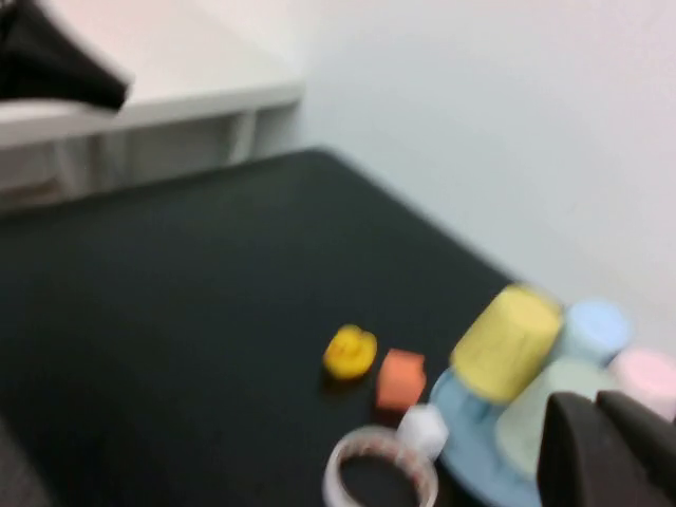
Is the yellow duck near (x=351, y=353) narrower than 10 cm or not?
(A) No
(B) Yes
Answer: (B)
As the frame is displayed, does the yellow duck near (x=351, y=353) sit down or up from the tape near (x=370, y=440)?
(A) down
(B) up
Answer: (B)
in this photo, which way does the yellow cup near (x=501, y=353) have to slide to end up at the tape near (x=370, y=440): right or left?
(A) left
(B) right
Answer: (A)
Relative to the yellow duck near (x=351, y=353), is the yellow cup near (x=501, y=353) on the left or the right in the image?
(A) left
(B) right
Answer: (B)
